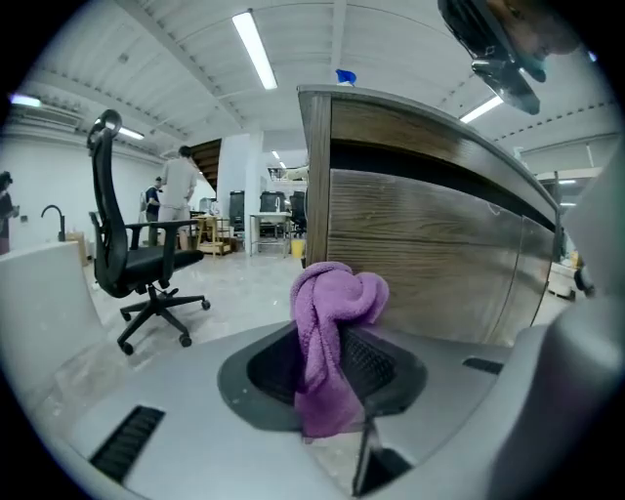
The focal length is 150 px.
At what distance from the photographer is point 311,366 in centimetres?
8.6

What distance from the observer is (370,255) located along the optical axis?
0.442ft

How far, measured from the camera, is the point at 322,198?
12.6cm

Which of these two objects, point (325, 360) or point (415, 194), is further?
point (415, 194)

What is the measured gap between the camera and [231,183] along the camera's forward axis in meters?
2.901

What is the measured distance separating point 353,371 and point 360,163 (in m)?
0.165

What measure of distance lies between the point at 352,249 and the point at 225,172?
377.2cm

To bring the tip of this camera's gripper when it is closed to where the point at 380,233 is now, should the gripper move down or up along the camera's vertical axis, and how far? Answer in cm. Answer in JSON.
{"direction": "up", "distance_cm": 6.7}

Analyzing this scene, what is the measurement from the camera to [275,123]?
244.4 centimetres

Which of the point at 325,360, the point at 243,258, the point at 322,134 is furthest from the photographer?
the point at 243,258

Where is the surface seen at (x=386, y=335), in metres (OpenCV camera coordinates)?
(0.037, 0.046, 0.067)

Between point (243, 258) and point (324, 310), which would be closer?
point (324, 310)

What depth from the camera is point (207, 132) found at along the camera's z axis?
235.6cm

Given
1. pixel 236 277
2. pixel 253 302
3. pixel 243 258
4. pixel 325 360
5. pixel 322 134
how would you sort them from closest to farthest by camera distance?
pixel 325 360, pixel 322 134, pixel 253 302, pixel 236 277, pixel 243 258

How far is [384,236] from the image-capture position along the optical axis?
0.432 ft

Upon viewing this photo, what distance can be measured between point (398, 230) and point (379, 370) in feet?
0.386

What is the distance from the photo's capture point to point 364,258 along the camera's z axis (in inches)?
5.32

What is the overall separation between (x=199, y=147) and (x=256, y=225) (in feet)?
9.333

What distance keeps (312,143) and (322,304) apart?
0.437 feet

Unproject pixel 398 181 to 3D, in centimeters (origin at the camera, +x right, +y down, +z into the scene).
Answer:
(8.0, -6.4, 12.2)

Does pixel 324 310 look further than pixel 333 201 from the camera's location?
No

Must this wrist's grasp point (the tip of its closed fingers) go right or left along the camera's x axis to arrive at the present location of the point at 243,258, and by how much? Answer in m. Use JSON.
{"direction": "left", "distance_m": 1.238}

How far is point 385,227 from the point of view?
0.427 feet

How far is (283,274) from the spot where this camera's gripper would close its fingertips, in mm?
1696

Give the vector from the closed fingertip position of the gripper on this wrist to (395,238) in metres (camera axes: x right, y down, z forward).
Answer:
(0.070, -0.063, 0.022)

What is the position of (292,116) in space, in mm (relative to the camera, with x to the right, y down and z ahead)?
(-445, -2610, 2317)

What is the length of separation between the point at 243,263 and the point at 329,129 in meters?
2.318
